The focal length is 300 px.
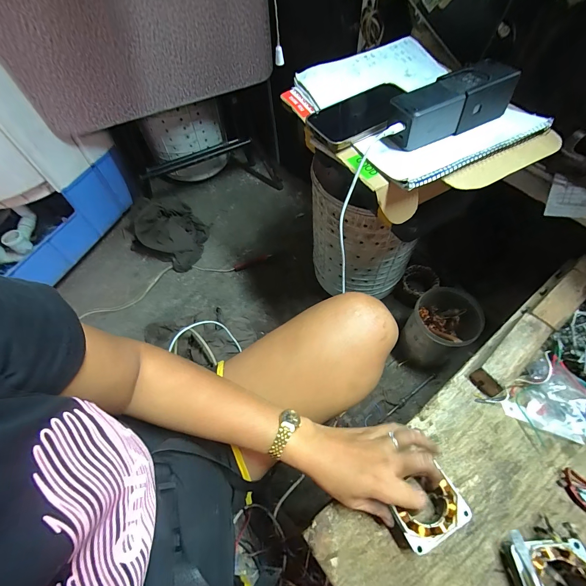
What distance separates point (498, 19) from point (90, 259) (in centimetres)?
112.5

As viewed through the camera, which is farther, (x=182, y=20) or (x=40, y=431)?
(x=182, y=20)

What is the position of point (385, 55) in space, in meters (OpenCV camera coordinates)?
(0.157, -0.402, 0.514)

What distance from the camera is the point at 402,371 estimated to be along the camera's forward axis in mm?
771

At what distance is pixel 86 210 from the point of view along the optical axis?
86.9 cm

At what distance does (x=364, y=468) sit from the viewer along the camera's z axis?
31.8 centimetres

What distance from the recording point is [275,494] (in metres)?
0.649

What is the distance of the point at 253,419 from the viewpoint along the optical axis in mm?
336

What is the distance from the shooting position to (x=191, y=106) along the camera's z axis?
83.1 centimetres

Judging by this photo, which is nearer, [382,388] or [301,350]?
[301,350]

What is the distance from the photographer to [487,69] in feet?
1.293

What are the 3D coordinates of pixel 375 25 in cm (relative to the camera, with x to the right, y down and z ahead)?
(15.6, -50.6, 57.4)

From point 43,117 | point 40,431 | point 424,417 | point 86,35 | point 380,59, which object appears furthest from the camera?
point 43,117

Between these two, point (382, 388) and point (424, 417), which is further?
point (382, 388)

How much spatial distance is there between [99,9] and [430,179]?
671 millimetres

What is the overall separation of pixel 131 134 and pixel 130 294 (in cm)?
47.3

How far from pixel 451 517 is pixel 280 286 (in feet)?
2.136

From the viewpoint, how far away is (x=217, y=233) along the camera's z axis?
1021 millimetres

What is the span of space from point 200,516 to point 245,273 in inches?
26.68

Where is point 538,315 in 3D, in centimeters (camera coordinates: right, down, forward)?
(35.2, 3.2, 43.4)

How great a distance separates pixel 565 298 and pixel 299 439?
438 mm

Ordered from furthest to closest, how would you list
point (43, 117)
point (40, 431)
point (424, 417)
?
point (43, 117) → point (424, 417) → point (40, 431)

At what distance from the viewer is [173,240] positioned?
917mm
